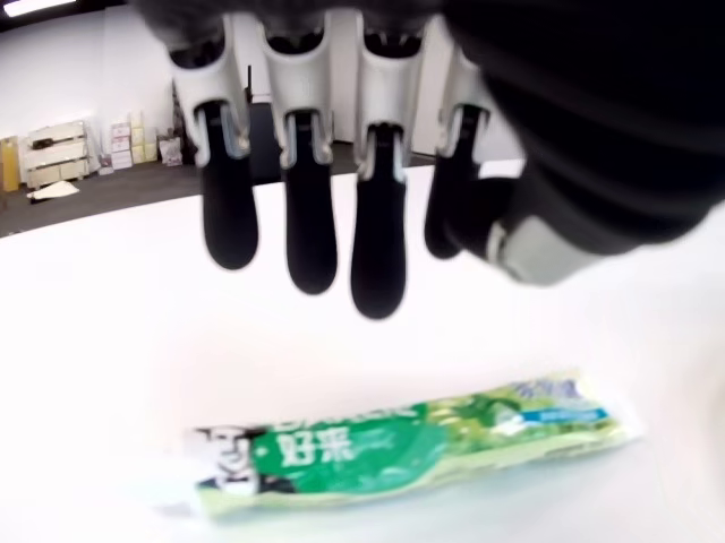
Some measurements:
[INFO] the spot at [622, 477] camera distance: 0.14 m
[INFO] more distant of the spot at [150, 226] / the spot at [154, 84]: the spot at [154, 84]
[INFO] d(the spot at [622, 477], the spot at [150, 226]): 0.43 m
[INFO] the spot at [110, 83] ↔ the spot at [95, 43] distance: 0.63 m
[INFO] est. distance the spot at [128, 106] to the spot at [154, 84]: 0.47 m
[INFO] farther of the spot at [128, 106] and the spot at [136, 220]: the spot at [128, 106]
